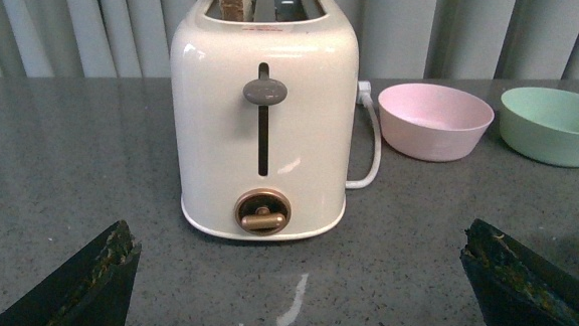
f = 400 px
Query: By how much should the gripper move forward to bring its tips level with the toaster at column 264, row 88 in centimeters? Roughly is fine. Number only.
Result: 13
